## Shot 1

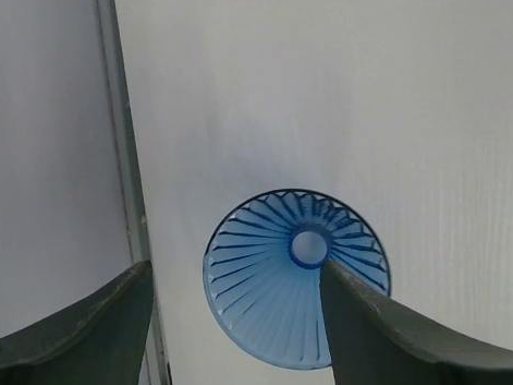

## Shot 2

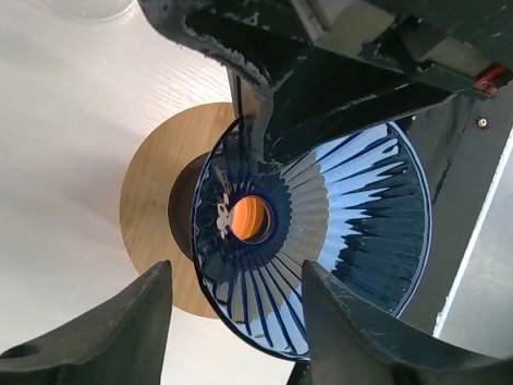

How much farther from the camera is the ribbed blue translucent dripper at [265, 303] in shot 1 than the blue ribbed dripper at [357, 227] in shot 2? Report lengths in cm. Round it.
5

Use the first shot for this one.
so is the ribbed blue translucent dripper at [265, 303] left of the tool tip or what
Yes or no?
no

